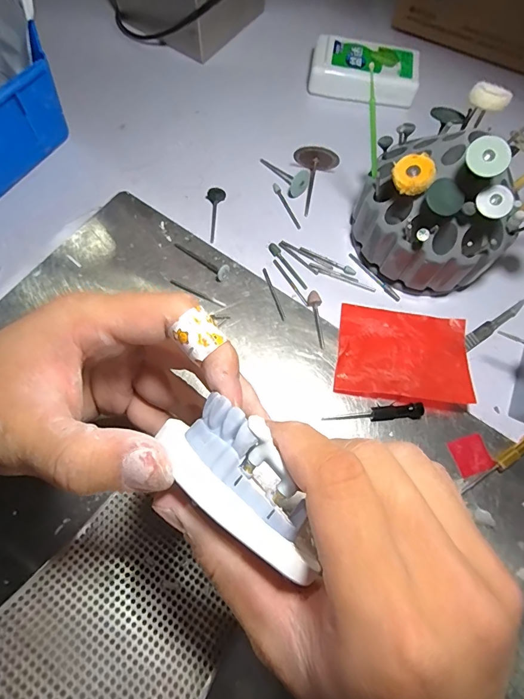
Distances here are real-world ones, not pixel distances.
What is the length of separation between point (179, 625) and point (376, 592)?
13.6 centimetres

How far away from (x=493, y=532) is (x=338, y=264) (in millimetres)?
196

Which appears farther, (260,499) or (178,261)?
(178,261)

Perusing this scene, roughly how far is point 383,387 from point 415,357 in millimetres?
34

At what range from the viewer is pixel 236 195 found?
30.6cm

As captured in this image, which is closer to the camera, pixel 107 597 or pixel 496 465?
pixel 107 597

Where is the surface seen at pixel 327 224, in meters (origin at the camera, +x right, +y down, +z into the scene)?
(0.050, -0.096, 0.301)

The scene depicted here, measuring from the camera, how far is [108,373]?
190 millimetres

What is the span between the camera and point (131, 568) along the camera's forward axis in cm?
20.3

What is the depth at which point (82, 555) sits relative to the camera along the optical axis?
7.89 inches

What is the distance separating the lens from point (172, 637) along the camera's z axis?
0.623 feet

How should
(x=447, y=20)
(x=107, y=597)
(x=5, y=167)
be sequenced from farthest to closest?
(x=447, y=20)
(x=5, y=167)
(x=107, y=597)

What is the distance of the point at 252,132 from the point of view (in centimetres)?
33.1

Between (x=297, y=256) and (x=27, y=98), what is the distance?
0.212 meters

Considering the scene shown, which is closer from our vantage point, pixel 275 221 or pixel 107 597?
pixel 107 597

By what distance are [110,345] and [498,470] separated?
0.234 meters

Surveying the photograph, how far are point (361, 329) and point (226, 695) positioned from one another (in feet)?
0.718

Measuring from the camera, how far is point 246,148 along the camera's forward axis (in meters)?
0.324

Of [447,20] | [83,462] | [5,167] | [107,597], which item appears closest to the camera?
[83,462]

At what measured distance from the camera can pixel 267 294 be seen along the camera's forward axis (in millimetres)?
276

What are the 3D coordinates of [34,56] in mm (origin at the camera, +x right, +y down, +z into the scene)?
(-149, -191, 256)

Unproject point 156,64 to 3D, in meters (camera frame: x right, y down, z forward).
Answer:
(-0.093, -0.251, 0.344)

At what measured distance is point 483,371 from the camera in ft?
0.871
